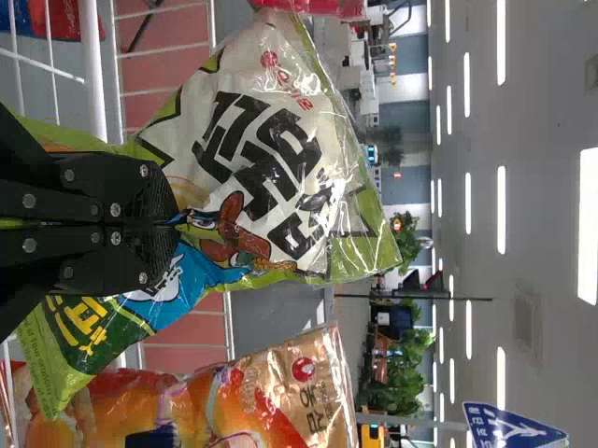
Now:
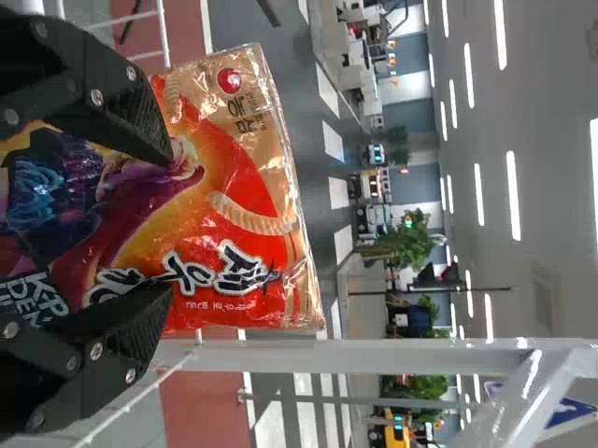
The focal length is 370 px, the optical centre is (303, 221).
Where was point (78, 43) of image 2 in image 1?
moved
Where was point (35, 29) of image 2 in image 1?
moved
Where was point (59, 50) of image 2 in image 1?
out of view
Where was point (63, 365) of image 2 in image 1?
on the gripper
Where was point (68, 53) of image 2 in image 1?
out of view
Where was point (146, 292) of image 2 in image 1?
out of view
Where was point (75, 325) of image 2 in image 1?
on the gripper
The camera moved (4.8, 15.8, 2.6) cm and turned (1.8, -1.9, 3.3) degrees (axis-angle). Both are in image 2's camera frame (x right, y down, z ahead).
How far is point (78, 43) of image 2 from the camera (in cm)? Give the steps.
Same point in image 1: it moved, so can't triangulate
Estimated depth ≈ 10.3 cm
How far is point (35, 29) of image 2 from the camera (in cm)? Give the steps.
Same point in image 1: it moved, so can't triangulate
Estimated depth ≈ 9.2 cm
